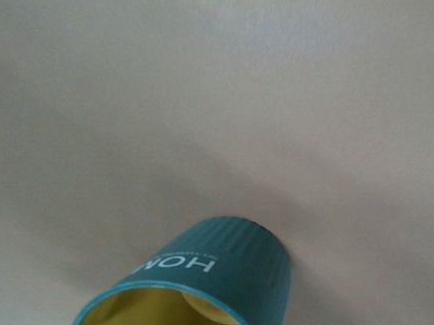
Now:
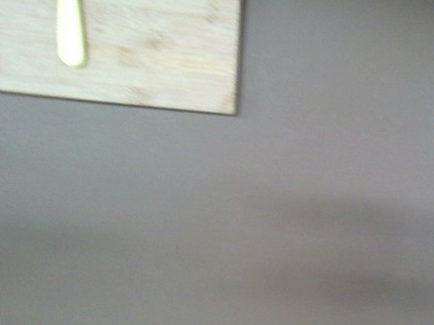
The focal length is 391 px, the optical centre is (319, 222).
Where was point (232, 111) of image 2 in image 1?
out of view
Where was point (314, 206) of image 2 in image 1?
[116, 91]
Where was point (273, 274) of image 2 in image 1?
[9, 193]
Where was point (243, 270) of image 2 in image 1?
out of view
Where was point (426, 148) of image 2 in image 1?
[388, 59]
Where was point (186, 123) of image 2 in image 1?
out of view
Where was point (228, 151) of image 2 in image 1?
out of view
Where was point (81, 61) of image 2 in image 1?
out of view
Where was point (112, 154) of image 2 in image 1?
out of view
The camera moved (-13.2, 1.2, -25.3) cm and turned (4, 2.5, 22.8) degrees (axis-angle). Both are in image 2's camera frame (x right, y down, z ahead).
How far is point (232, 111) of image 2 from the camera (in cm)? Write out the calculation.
In image 1: out of view, so can't triangulate
Depth by eye ≈ 41.6 cm
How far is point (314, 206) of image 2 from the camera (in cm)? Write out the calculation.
In image 1: (116, 91)
Lens distortion: small
Corrected for the turn = (116, 91) rotated by (-4, -2.5, -22.8) degrees = (67, 210)
Disparity in x = 67 − 314 = -247 px
Pixels from centre = 67 − 319 = -252 px
Depth = (focal length × move right − pixels from centre × move ahead) / disparity = (391 × (-13.2) − (-252) × (-25.3)) / (-247) = (-5161.2 − 6375.6) / (-247) = -11536.8 / (-247) = 46.7 cm
